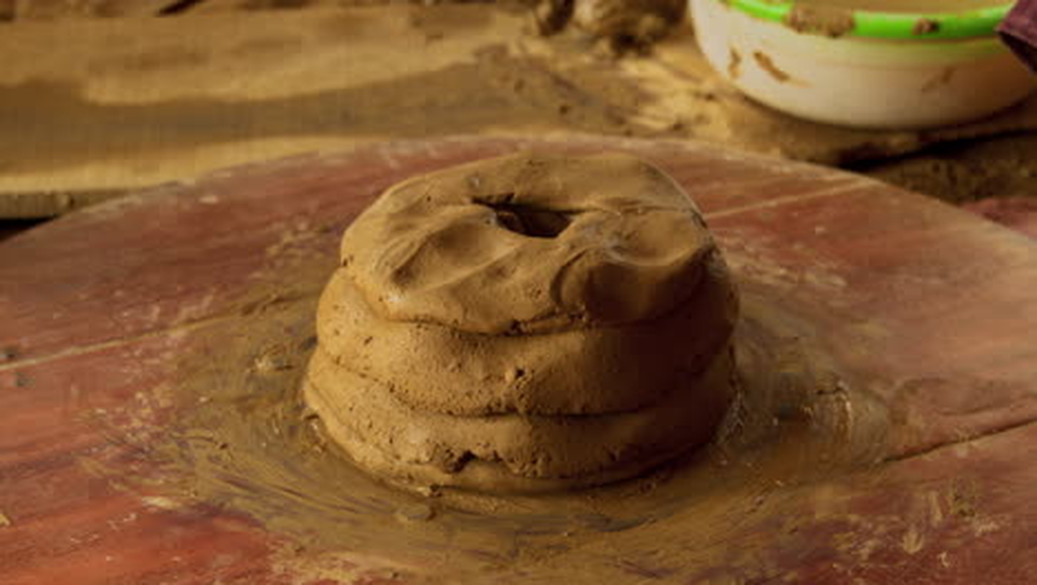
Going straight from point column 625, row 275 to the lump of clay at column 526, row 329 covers 55 millimetres.
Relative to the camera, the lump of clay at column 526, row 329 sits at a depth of 885 millimetres.
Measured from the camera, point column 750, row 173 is 1160 millimetres away.
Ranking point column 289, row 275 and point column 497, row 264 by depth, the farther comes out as point column 289, row 275.
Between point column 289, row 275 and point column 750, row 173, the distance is 304 millimetres.
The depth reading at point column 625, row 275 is 890 millimetres.
